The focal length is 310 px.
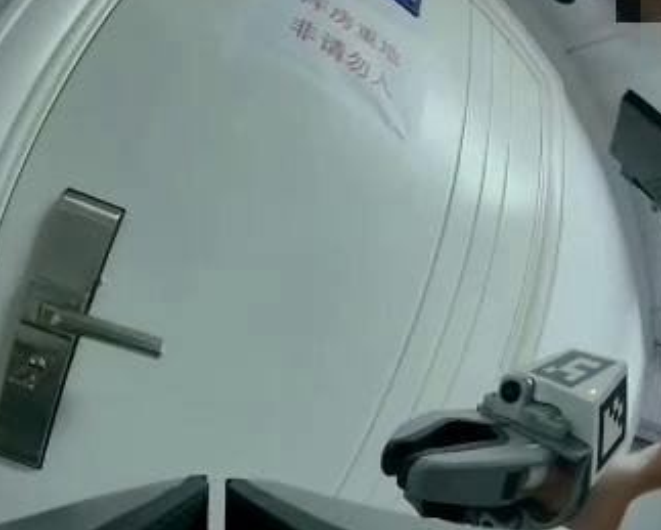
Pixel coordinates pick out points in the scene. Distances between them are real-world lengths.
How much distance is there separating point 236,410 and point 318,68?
460mm

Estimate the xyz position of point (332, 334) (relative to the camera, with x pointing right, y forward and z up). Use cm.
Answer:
(0.5, 39.8, -8.8)

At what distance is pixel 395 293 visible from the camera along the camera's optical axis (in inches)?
18.04

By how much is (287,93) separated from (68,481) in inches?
21.58

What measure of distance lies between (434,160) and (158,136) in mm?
409

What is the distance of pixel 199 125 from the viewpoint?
0.324m

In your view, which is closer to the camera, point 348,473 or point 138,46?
point 138,46

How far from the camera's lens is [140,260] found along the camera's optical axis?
27.8 centimetres

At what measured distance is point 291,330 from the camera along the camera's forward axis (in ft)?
1.205

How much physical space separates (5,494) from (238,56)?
61.1cm

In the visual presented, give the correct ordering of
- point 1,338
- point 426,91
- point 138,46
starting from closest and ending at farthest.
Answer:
point 1,338, point 138,46, point 426,91

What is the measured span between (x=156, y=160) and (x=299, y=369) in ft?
0.971

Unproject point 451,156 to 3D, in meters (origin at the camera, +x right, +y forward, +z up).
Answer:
(0.206, 0.543, 0.182)

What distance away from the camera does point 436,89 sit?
1.786 ft

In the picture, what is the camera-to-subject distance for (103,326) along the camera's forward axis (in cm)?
20.5

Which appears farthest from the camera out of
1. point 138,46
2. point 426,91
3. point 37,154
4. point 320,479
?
point 426,91

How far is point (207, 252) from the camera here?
1.046ft

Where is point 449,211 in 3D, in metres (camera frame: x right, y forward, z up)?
(0.192, 0.529, 0.087)

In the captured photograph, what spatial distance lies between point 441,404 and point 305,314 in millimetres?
314

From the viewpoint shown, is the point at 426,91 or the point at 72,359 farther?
the point at 426,91

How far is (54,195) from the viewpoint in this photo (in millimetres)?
232

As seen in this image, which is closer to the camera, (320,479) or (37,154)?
(37,154)

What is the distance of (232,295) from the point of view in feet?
1.084
